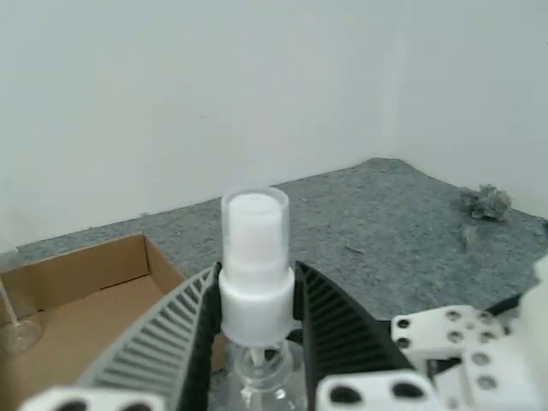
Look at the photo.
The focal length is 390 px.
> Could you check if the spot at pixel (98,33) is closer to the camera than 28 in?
yes
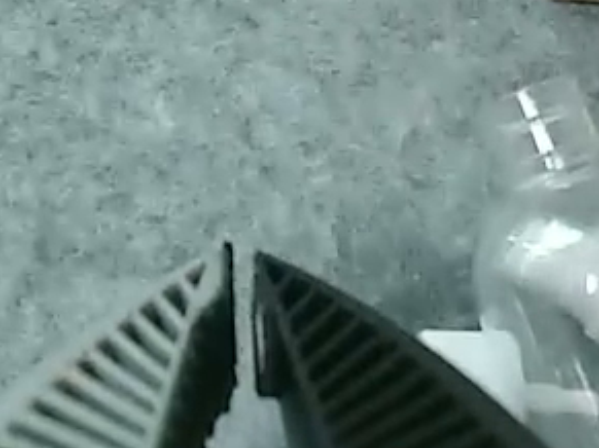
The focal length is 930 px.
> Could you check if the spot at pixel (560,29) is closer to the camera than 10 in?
yes
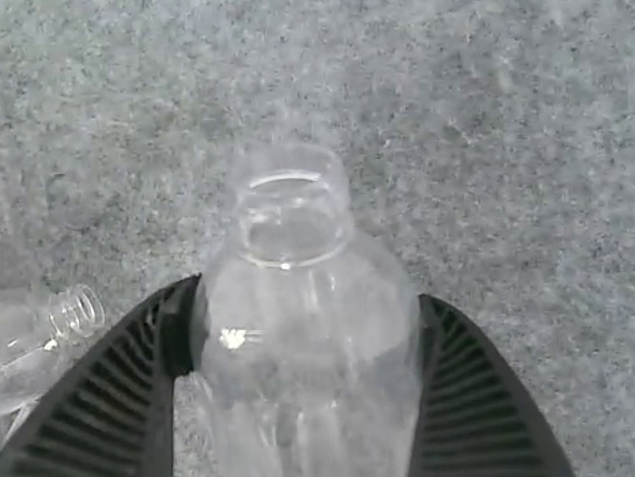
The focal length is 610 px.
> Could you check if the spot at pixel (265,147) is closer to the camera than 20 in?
yes
